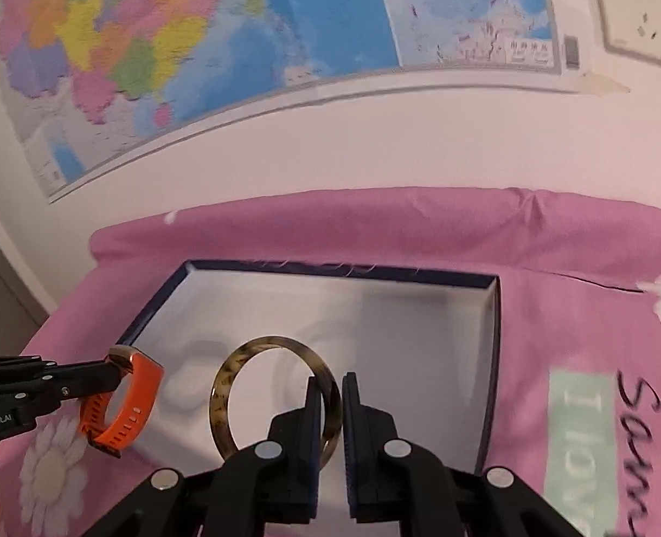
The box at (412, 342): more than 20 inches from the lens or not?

nope

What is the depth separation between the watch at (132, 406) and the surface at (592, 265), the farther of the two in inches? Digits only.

4

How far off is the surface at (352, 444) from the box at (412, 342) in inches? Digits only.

6

